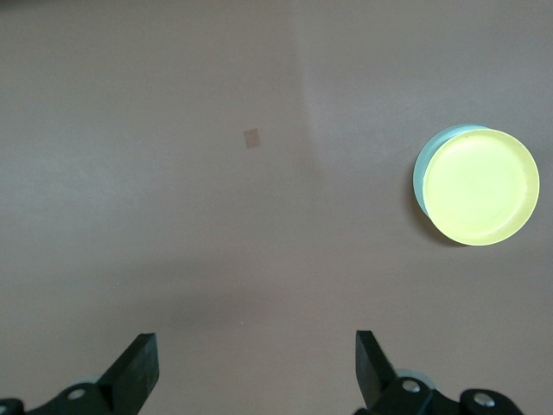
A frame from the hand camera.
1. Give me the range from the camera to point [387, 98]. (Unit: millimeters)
Roughly 552 mm.
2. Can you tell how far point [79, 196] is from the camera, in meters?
The depth is 0.572 m.
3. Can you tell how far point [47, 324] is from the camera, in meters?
Maybe 0.589 m.
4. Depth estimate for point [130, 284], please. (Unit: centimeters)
Somewhere near 58.1 cm.
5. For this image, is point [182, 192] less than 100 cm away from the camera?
Yes
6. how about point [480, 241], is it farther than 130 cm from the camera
No
